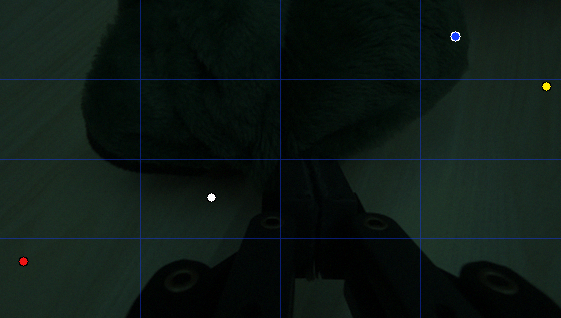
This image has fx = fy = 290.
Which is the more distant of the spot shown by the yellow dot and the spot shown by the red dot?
The spot shown by the yellow dot
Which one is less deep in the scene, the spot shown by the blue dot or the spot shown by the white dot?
The spot shown by the blue dot
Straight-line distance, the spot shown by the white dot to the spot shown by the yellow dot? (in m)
0.182 meters
